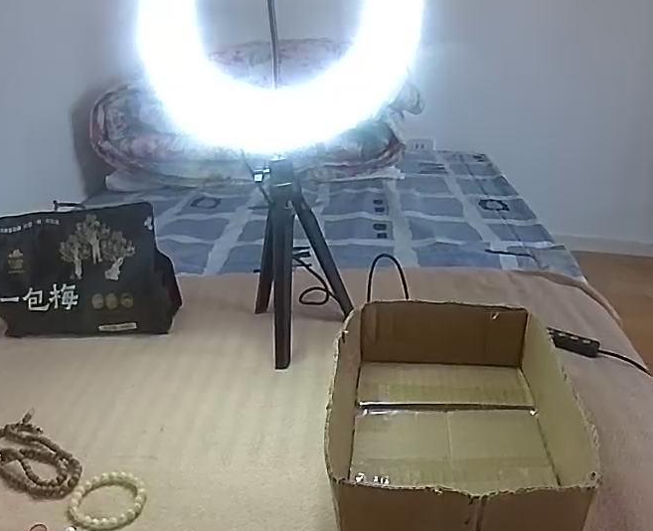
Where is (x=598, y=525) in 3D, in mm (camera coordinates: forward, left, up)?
(365, -188, -177)

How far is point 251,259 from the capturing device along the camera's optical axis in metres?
0.929

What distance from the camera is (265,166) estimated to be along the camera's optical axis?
620 millimetres

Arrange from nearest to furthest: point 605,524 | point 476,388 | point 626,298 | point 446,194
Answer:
point 605,524
point 476,388
point 446,194
point 626,298

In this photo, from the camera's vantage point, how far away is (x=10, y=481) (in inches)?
17.20

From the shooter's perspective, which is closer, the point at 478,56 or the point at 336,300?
the point at 336,300

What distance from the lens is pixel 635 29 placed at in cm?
163.9

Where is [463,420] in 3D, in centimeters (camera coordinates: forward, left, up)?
(48.5, -11.3, -12.7)

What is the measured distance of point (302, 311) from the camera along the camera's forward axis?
2.345ft

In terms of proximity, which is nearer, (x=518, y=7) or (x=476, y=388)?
(x=476, y=388)

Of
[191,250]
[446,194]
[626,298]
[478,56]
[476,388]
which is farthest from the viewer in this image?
[478,56]

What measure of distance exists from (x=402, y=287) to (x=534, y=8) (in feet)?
4.322

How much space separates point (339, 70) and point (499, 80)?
1364mm

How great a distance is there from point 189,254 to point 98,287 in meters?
0.292

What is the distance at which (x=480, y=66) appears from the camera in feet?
5.713

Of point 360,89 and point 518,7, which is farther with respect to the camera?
point 518,7

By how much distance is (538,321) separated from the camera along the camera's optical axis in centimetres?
52.5

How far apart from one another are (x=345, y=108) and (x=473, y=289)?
1.022 feet

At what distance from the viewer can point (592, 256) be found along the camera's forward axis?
6.131 feet

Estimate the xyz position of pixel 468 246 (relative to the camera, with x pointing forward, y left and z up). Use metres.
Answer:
(0.955, -0.223, 0.034)

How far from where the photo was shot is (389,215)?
44.50 inches

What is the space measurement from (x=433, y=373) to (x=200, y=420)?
0.218 meters

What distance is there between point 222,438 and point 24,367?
0.287 meters
